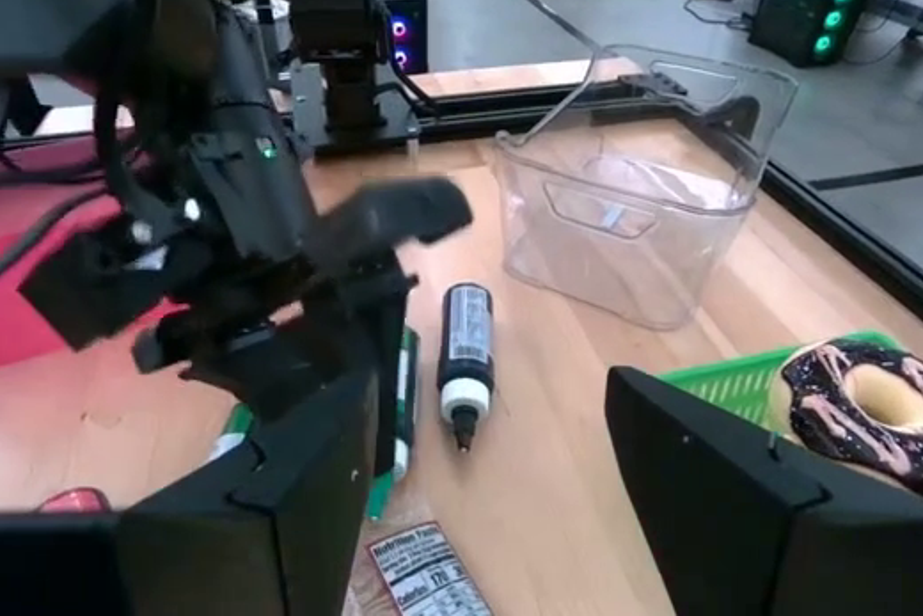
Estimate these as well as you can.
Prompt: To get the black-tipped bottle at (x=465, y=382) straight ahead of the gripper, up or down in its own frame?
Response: Down

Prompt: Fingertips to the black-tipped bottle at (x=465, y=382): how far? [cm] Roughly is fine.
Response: Approx. 22 centimeters

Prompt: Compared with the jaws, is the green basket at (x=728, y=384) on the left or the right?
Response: Right

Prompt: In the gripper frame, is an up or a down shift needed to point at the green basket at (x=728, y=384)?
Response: Down

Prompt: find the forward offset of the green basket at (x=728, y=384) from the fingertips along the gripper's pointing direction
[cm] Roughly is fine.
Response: Approx. 18 centimeters

